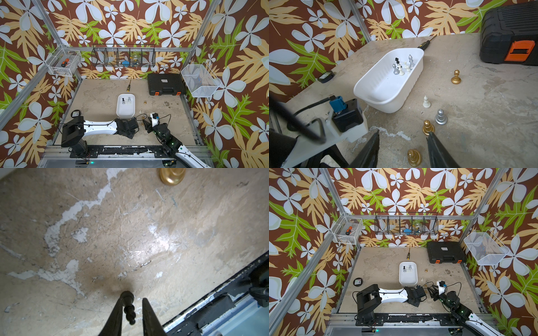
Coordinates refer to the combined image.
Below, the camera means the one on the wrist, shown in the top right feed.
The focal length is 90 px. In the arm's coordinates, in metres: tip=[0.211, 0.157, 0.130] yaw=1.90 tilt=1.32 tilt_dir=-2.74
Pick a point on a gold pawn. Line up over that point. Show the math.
Gold pawn: at (413, 157)
Spot straight below the gripper: (421, 164)
Error right in the picture ~ -0.011 m
Error up in the picture ~ 0.008 m
Picture right, in the arm's axes = (cos(yaw), sin(yaw)) = (cos(1.90), sin(1.90)) = (-0.323, 0.946)
Picture up, in the arm's axes = (-sin(yaw), cos(yaw)) = (-0.946, -0.323)
Move = error right * picture right + error up * picture up = -0.011 * (-0.323, 0.946) + 0.008 * (-0.946, -0.323) = (-0.004, -0.013) m
Goal = tip + move = (0.211, 0.157) + (-0.004, -0.013) = (0.207, 0.144) m
Length of the move = sqrt((-0.004)**2 + (-0.013)**2) = 0.014 m
Lined up before the move (within 0.02 m)? 0.014 < 0.02, so yes
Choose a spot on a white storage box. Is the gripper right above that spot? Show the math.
White storage box: at (382, 90)
Spot straight below the gripper: (421, 164)
Error right in the picture ~ -0.113 m
Error up in the picture ~ 0.202 m
Picture right, in the arm's axes = (cos(yaw), sin(yaw)) = (cos(1.90), sin(1.90)) = (-0.323, 0.946)
Picture up, in the arm's axes = (-sin(yaw), cos(yaw)) = (-0.946, -0.323)
Move = error right * picture right + error up * picture up = -0.113 * (-0.323, 0.946) + 0.202 * (-0.946, -0.323) = (-0.155, -0.172) m
Goal = tip + move = (0.211, 0.157) + (-0.155, -0.172) = (0.056, -0.015) m
Length of the move = sqrt((-0.155)**2 + (-0.172)**2) = 0.232 m
Lined up (within 0.02 m)? 0.232 >= 0.02, so no
